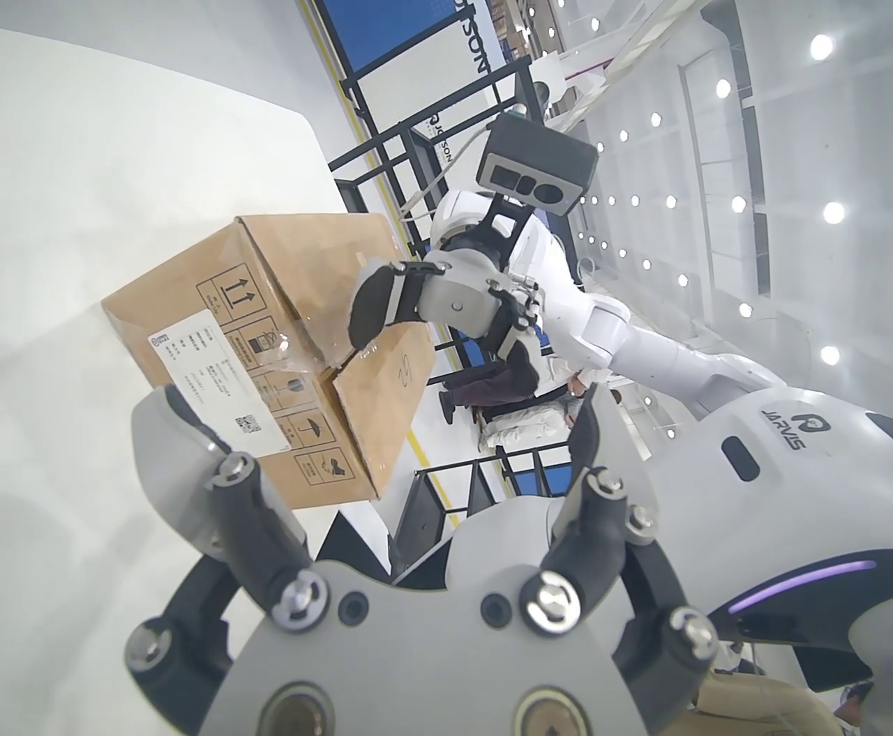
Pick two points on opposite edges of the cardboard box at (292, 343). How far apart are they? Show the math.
Physical size ~ 23.2 cm
Edge pixels: (222, 229), (383, 491)
Size in pixels = sqrt((383 - 222)**2 + (491 - 229)**2) = 308 px
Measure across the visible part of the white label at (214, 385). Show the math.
Physical size ~ 12.6 cm
Edge pixels: (177, 323), (258, 457)
Size in pixels = sqrt((258 - 177)**2 + (457 - 323)**2) = 157 px
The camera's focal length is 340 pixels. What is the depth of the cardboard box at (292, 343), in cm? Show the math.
Distance from the camera = focal length * physical size / size in pixels = 340 * 23.2 / 308 = 25.6 cm
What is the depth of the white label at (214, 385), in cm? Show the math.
Distance from the camera = focal length * physical size / size in pixels = 340 * 12.6 / 157 = 27.3 cm
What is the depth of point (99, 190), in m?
0.28
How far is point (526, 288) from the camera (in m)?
0.32
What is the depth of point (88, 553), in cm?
21.1
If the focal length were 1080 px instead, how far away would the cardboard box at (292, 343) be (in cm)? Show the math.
Distance from the camera = focal length * physical size / size in pixels = 1080 * 23.2 / 308 = 81.4 cm
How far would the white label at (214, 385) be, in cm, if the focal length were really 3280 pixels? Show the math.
Distance from the camera = focal length * physical size / size in pixels = 3280 * 12.6 / 157 = 263.2 cm
